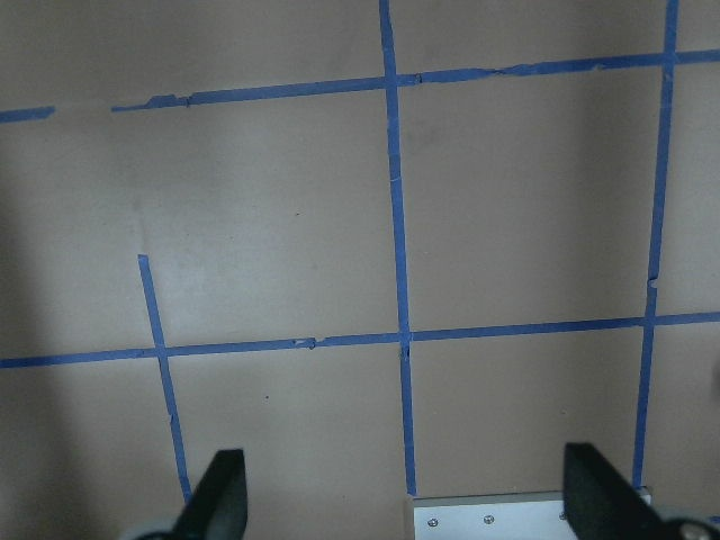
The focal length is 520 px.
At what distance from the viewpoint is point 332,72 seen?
453mm

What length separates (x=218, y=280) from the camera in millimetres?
508

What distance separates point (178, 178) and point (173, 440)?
0.915 ft

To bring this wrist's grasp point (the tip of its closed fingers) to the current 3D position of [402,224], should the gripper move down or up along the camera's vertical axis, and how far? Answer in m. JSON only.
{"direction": "up", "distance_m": 0.100}

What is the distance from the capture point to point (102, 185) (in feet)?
1.591

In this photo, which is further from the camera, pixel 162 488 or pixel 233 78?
pixel 162 488

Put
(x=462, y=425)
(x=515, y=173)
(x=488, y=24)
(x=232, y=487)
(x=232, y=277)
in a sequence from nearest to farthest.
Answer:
1. (x=232, y=487)
2. (x=488, y=24)
3. (x=515, y=173)
4. (x=232, y=277)
5. (x=462, y=425)

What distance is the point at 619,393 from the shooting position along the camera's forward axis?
52.9 centimetres

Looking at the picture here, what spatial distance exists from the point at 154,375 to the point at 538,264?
0.398 meters

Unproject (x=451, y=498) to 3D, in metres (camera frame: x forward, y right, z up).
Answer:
(0.567, 0.097, -0.248)

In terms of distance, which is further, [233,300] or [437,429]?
[437,429]

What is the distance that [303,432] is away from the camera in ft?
1.809

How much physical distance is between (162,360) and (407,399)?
0.831 feet

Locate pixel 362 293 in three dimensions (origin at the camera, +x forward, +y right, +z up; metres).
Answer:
(0.507, 0.000, -0.022)

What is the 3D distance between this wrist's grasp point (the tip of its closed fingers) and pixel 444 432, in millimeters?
410

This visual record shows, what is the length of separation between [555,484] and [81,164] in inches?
22.59

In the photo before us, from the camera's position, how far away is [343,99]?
1.506ft

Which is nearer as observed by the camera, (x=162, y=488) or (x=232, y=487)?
(x=232, y=487)

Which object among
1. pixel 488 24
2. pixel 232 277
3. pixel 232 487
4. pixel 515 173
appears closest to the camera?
pixel 232 487

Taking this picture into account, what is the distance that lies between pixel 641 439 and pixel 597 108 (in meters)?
0.340

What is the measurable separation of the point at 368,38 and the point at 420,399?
347 mm

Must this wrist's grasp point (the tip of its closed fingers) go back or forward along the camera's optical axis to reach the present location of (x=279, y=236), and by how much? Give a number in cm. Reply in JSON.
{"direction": "forward", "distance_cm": 33.4}

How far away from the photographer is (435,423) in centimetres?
54.4

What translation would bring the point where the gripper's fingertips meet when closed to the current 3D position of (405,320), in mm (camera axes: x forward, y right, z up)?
(354, 31, 9)

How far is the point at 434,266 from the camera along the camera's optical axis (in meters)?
0.498

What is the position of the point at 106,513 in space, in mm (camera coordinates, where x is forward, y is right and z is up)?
(587, -288, -274)

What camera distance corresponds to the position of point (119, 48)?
0.452 metres
